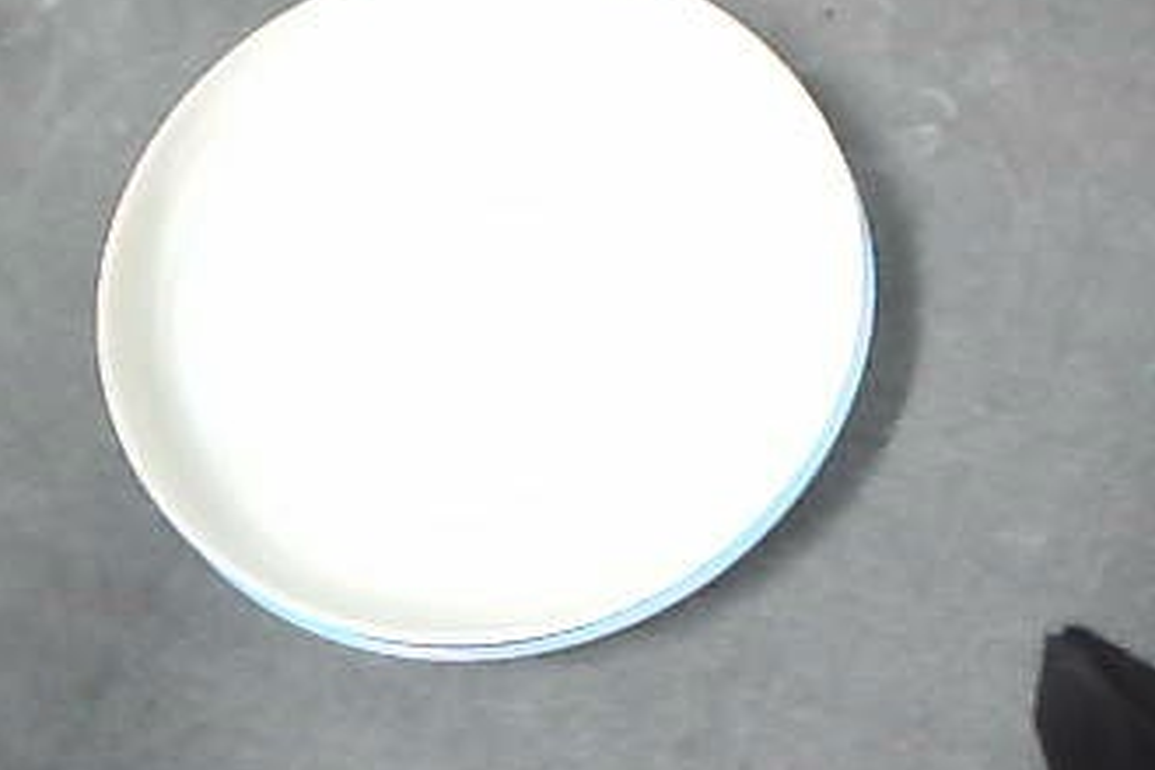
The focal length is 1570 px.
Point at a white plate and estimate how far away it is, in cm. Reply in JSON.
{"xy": [491, 299], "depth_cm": 44.0}
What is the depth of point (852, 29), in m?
0.462
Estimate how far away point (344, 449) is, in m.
0.423
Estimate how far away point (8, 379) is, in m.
0.467
